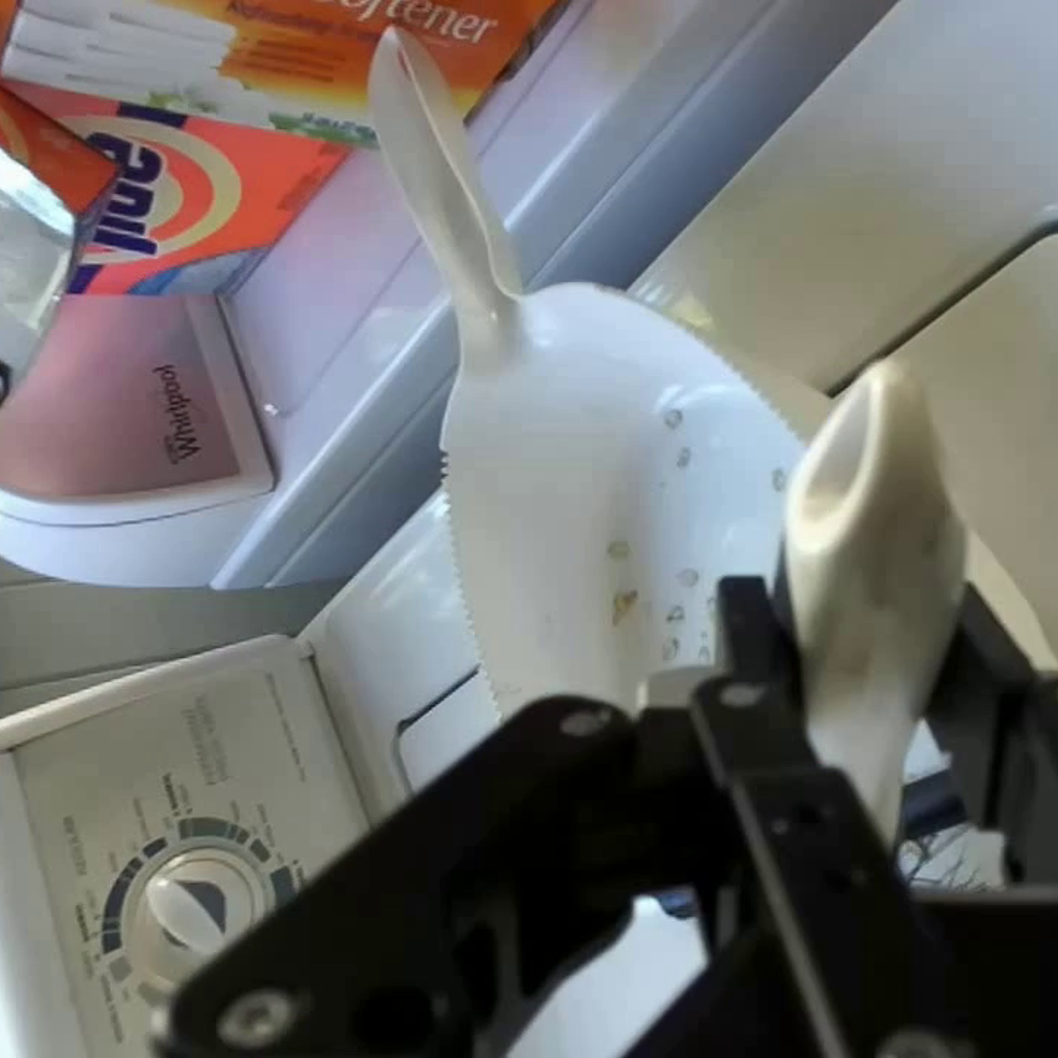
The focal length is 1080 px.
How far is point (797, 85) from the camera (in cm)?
45.6
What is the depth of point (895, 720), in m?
0.156
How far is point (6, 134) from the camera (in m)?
0.382
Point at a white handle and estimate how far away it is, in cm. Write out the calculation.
Location: (870, 523)
Opposite edges: (791, 600), (958, 600)
Apparent size = 958 - 791 = 167 px
Real size ≈ 2.3 cm
Depth = focal length * real size / apparent size = 1080 * 2.3 / 167 = 14.9 cm
